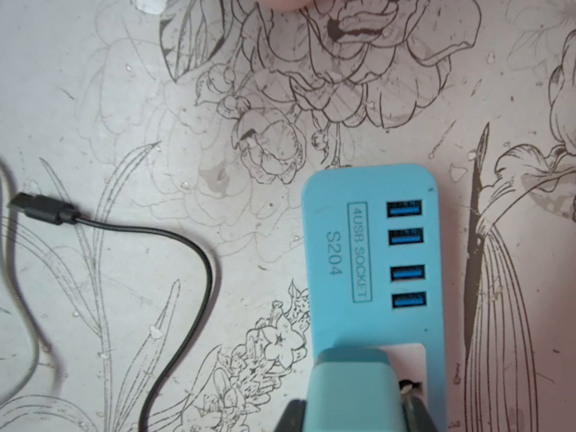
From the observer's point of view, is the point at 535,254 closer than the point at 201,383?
Yes

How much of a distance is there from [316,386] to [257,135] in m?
0.098

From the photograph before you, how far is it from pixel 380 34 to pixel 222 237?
105 mm

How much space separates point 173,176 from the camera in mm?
158

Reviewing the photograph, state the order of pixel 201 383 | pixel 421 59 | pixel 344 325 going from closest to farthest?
pixel 344 325, pixel 421 59, pixel 201 383

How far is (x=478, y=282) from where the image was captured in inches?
5.55

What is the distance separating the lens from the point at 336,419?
7.7 centimetres

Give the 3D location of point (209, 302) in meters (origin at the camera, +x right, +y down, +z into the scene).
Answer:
(-0.033, 0.035, 0.159)

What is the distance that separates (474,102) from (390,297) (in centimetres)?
8.8

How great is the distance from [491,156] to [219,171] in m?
0.119

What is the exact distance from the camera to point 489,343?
14.2 cm

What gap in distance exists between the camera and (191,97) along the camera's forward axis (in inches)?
6.08

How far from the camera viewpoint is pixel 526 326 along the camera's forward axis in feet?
0.455

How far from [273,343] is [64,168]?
0.365ft

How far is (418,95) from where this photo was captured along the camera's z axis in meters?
0.140

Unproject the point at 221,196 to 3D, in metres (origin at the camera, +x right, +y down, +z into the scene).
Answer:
(-0.027, -0.008, 0.155)

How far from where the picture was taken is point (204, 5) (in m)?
0.151

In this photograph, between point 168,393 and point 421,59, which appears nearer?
point 421,59

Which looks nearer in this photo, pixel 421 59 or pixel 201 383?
pixel 421 59

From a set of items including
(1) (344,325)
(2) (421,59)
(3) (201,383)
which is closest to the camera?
(1) (344,325)

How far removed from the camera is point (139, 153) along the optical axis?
159 millimetres

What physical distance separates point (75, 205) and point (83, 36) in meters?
0.064

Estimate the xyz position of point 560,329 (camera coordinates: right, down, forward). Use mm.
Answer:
(126, 50, 137)
